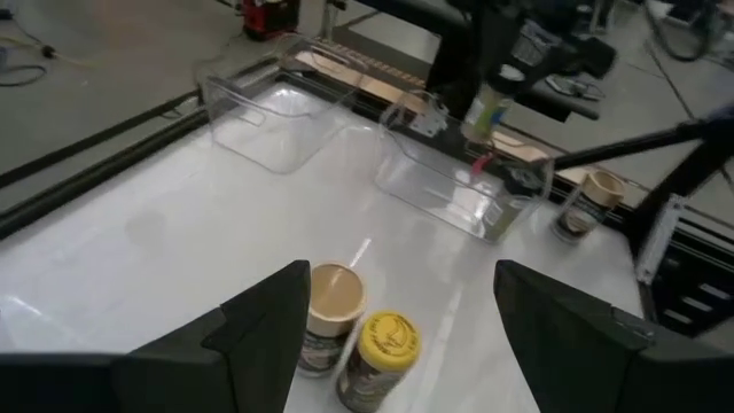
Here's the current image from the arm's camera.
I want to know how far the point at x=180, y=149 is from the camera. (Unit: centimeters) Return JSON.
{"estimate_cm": 54.1}
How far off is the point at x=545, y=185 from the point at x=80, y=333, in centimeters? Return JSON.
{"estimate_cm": 55.3}
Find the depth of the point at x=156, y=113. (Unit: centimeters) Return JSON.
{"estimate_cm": 201.1}
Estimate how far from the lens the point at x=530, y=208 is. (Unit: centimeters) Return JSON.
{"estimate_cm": 50.6}
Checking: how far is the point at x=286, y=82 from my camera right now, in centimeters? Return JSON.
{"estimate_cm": 75.6}
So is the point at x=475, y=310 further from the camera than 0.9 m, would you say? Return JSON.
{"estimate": false}
